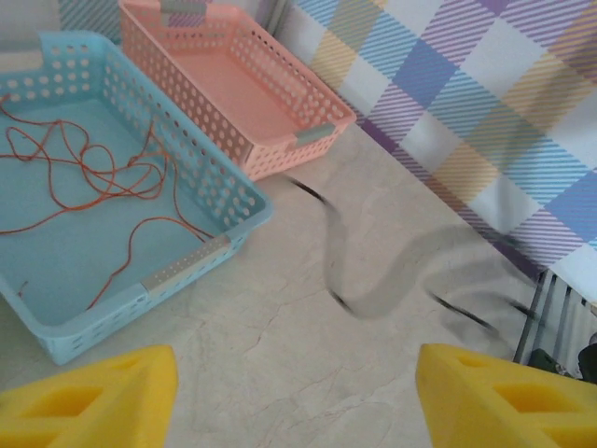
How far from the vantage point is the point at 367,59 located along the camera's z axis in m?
0.709

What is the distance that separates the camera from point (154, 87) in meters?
0.379

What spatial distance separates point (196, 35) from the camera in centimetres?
57.6

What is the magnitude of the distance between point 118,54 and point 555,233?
0.707 m

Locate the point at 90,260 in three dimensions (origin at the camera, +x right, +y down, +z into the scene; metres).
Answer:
(-0.181, 0.032, 0.324)

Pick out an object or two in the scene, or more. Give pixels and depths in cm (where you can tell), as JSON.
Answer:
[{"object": "blue basket", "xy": [187, 266], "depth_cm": 26.9}, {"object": "empty pink basket", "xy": [281, 140], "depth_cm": 41.6}, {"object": "dark cable", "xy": [373, 297]}]

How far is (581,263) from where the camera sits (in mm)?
613

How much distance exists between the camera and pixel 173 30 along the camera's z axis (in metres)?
0.542

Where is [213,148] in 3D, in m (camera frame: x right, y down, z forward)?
(-0.079, -0.075, 0.361)

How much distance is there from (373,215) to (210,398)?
34.1 centimetres

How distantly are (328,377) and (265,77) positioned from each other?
1.560 ft

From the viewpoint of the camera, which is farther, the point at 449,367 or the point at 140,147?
the point at 140,147

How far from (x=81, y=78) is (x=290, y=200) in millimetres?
283

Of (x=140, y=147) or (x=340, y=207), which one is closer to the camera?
(x=140, y=147)

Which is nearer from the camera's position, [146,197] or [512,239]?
[146,197]

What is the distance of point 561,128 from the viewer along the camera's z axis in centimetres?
56.1

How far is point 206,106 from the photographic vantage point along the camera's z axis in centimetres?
42.0

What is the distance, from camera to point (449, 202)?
71.6 cm
